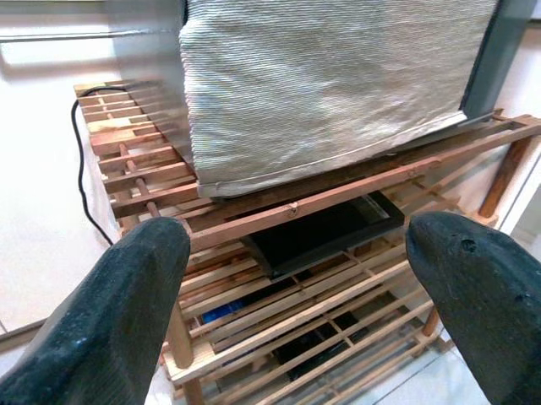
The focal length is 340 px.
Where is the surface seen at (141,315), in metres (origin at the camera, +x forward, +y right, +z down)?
(0.069, -0.026, 0.024)

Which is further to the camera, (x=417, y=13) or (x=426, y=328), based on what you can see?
(x=426, y=328)

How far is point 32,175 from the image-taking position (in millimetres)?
631

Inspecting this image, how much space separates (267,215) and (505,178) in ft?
1.555

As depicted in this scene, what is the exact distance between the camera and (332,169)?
1.050ft

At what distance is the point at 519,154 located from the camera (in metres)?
0.528

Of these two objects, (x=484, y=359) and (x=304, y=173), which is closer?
(x=484, y=359)

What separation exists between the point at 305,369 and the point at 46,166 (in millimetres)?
601

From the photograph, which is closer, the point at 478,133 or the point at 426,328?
the point at 478,133

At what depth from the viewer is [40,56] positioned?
55.1 centimetres

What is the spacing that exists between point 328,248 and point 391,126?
21.9cm

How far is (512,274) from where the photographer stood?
0.062 meters

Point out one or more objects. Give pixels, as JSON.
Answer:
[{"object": "black cable", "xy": [81, 169]}]

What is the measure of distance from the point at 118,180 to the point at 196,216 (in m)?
0.103

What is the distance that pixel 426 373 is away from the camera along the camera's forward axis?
2.694ft

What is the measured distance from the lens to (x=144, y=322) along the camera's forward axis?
7.0 centimetres

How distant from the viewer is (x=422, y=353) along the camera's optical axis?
85.6 centimetres

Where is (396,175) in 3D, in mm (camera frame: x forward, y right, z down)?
(364, 136, -24)
